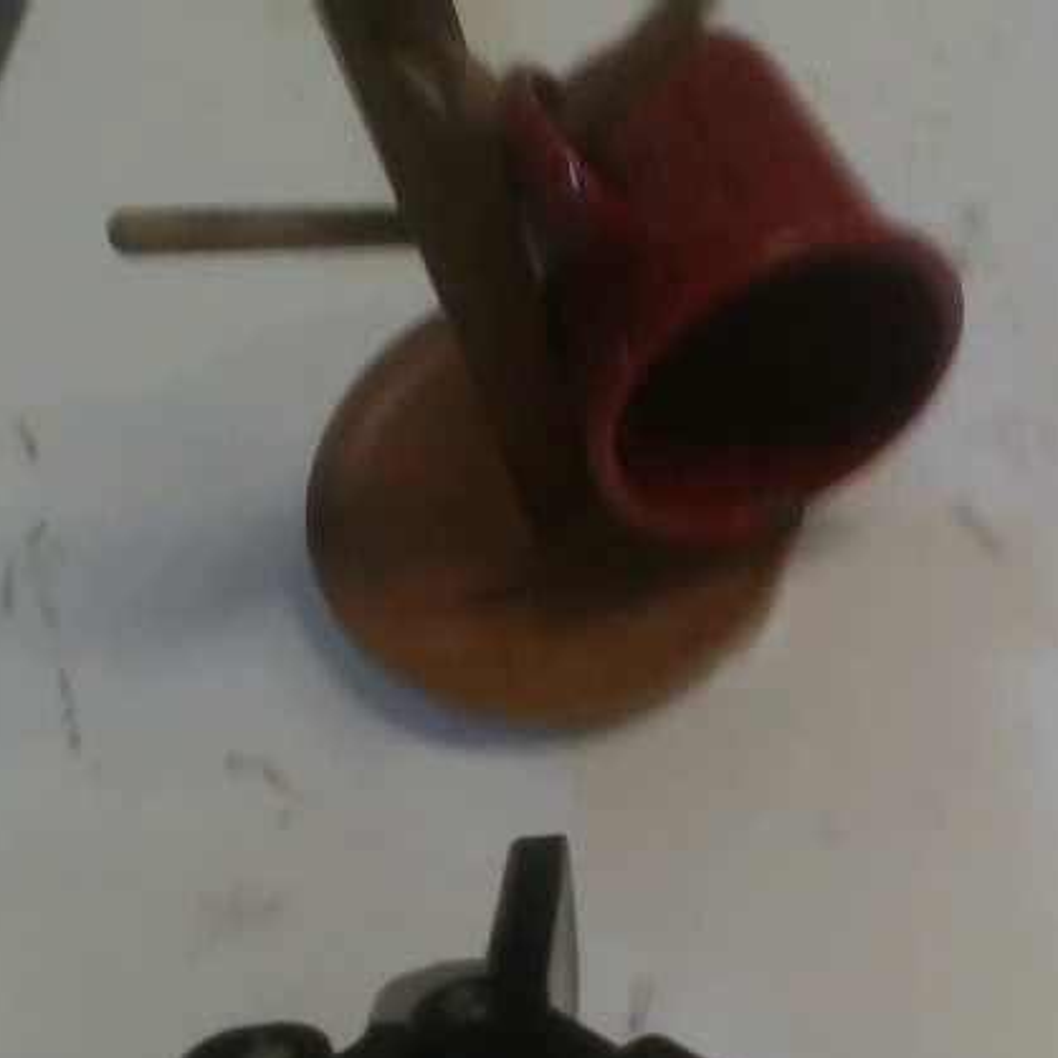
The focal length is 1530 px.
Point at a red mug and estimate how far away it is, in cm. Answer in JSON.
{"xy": [760, 330], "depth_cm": 42.7}
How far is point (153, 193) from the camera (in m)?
0.54
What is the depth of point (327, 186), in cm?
52.9
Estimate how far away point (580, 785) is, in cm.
42.5
